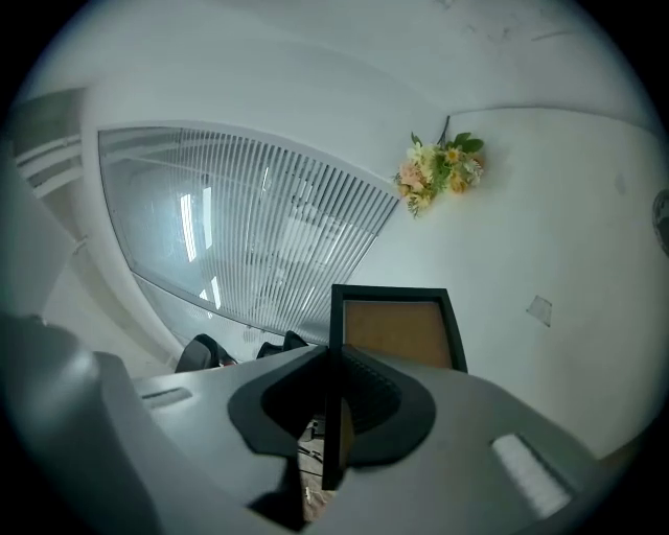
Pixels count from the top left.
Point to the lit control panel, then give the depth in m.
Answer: I don't see any lit control panel in this image.
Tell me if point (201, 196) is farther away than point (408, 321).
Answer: Yep
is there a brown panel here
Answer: Yep
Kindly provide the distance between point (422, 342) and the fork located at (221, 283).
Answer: I can't see the fork here.
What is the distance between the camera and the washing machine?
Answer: I'd need a view that shows the washing machine, and this one doesn't.
